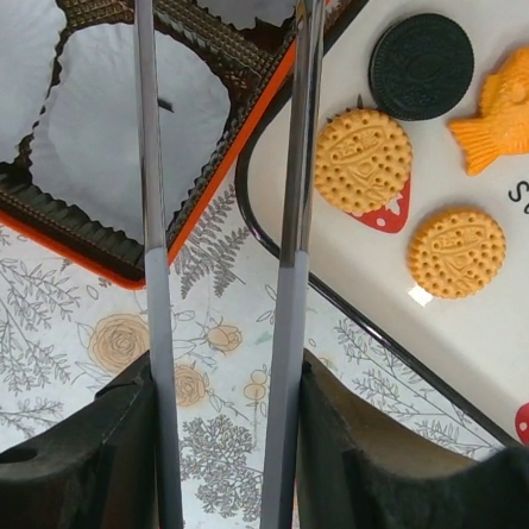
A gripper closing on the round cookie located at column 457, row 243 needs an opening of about 4.7cm.
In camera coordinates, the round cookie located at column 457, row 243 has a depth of 25.9cm.
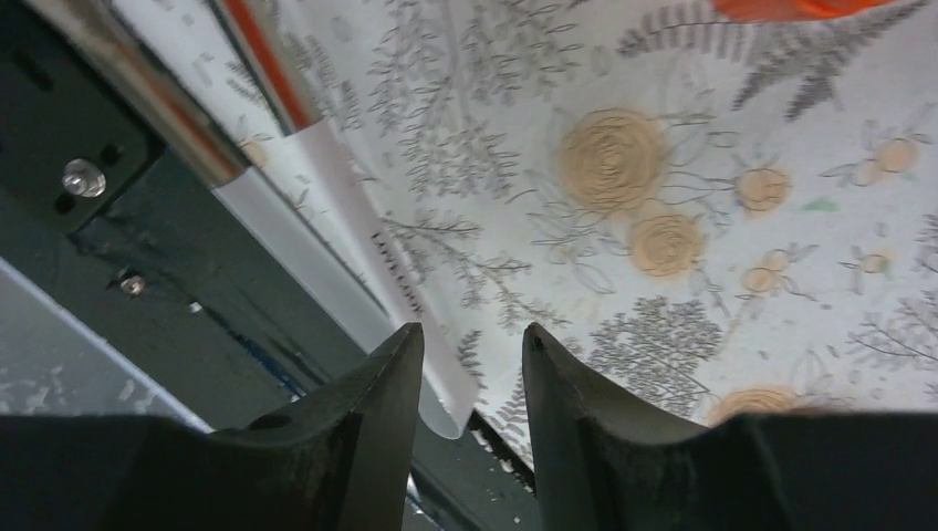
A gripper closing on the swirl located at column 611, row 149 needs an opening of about 3.8cm.
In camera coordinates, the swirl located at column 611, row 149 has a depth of 17.5cm.
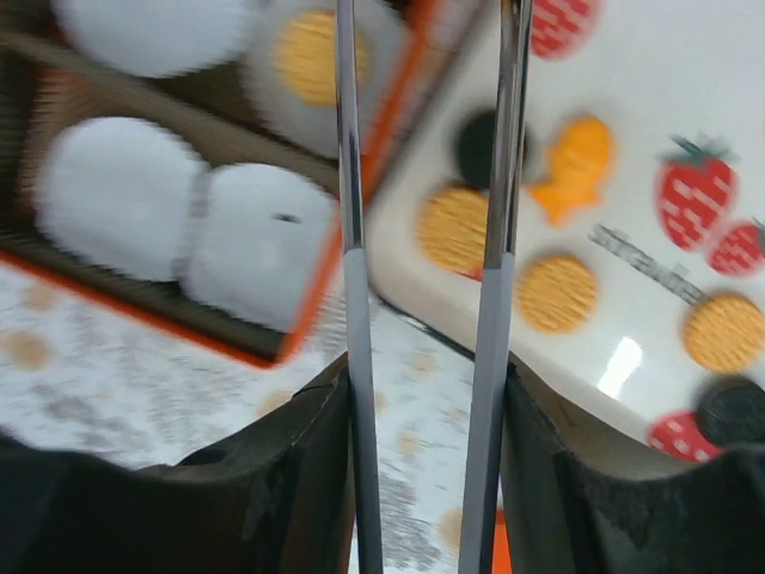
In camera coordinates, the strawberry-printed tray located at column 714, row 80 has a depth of 28.8cm.
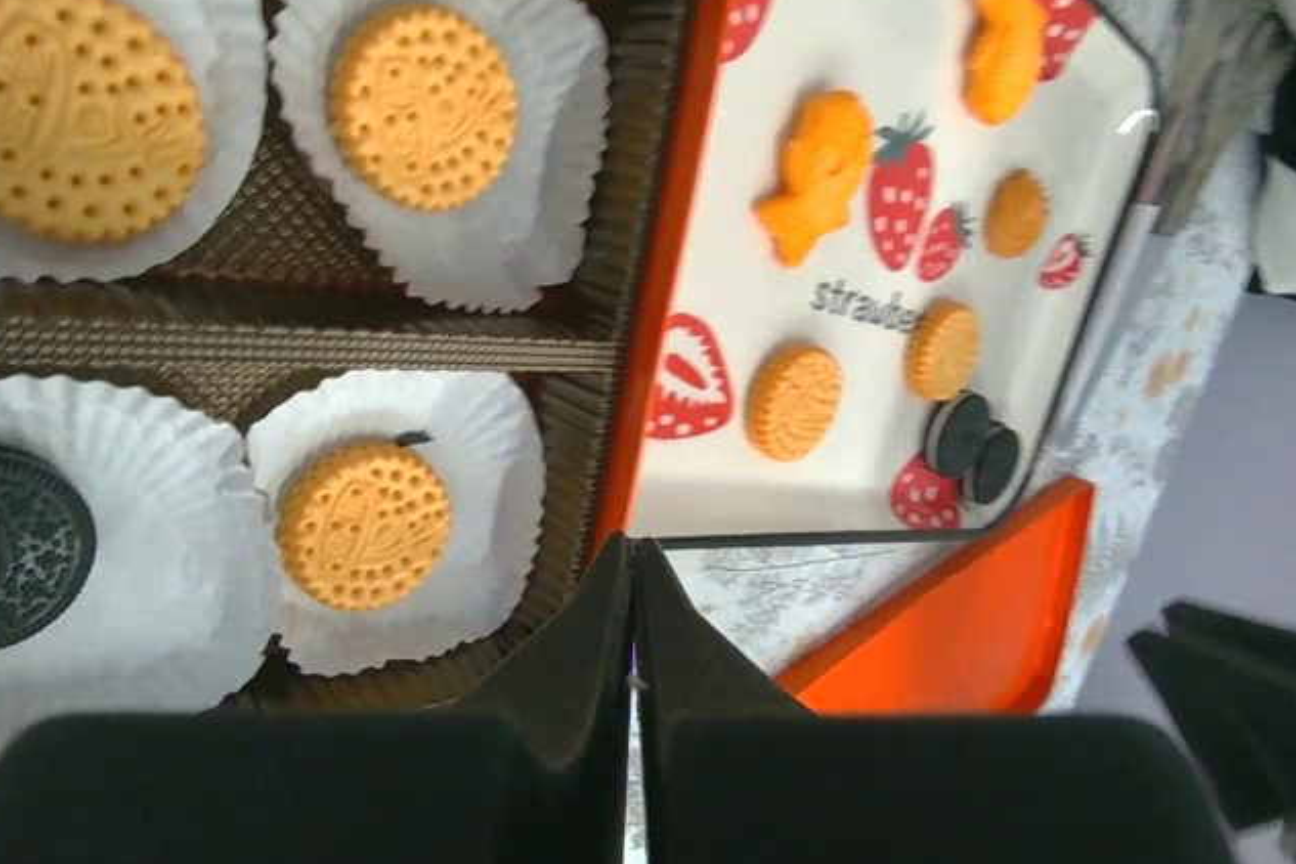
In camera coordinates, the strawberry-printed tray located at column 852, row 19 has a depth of 31.8cm.
